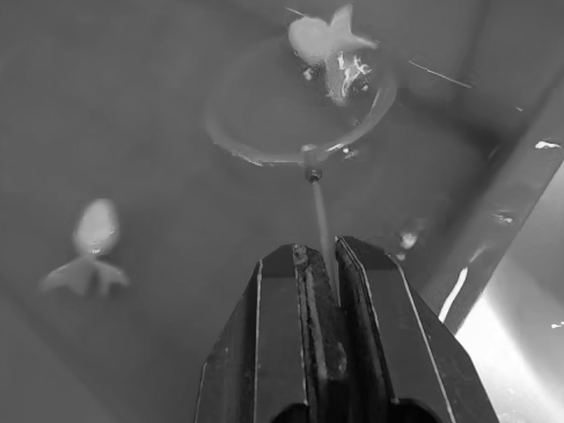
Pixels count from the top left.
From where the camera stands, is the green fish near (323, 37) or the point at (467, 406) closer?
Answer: point at (467, 406)
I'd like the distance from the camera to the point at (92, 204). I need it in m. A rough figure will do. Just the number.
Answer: 0.20
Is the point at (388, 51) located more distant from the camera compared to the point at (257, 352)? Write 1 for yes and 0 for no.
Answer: 1
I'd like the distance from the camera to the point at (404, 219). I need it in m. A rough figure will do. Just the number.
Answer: 0.17
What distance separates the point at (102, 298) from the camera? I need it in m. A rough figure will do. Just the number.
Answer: 0.18
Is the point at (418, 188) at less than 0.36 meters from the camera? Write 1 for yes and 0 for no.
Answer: 1
